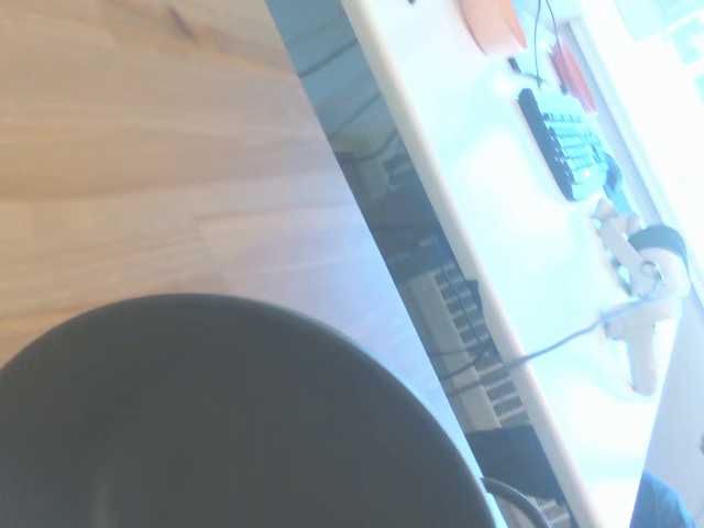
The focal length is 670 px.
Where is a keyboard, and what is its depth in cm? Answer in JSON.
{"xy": [563, 144], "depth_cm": 102.8}
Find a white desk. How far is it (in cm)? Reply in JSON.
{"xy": [495, 220], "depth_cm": 70.4}
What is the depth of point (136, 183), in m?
0.32
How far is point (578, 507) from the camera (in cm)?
61.1
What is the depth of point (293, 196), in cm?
42.8
